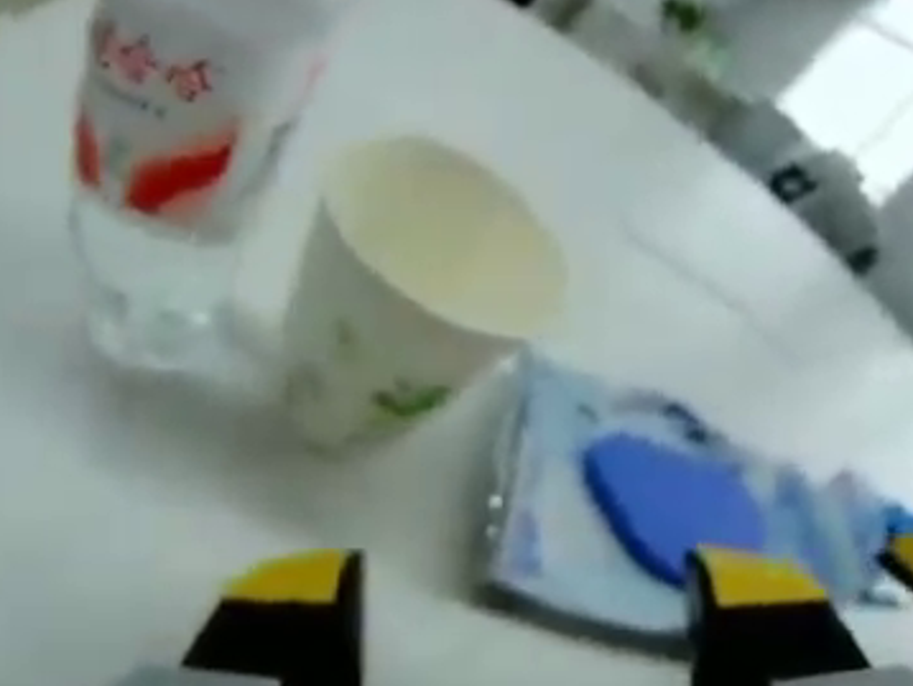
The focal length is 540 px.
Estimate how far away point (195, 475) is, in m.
0.130
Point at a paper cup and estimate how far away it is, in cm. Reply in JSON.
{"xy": [432, 274], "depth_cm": 11.9}
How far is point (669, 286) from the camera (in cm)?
39.7
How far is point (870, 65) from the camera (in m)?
3.066
